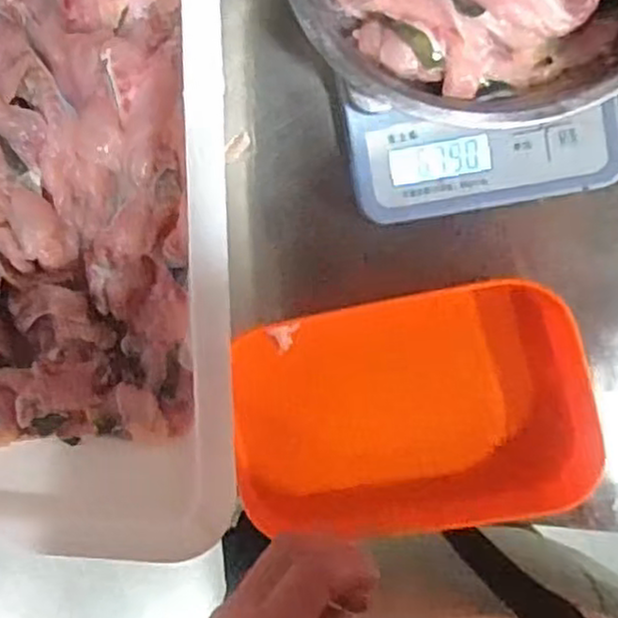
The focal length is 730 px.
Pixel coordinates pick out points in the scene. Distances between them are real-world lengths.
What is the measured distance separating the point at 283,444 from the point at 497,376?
14.5 centimetres

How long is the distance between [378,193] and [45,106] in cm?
22.6

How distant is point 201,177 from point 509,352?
255 millimetres

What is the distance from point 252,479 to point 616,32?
346mm

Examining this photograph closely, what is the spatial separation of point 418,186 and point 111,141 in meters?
0.202

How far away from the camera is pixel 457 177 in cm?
50.1

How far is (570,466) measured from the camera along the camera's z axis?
0.516m

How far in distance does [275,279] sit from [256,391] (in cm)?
23.6

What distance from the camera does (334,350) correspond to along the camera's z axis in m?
0.518

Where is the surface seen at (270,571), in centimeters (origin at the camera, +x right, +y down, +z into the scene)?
(-2.3, 12.7, 37.2)

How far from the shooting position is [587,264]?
563 mm

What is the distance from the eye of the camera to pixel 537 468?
51.9 centimetres

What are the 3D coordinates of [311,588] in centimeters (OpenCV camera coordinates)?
(-0.3, 13.0, 36.2)

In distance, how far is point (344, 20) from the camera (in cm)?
45.6

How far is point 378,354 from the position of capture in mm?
522

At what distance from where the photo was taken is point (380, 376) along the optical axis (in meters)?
0.523

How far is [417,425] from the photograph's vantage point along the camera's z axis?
526mm

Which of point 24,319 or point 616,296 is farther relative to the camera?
point 616,296

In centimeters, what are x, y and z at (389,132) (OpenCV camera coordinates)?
(4.7, -11.5, 49.2)
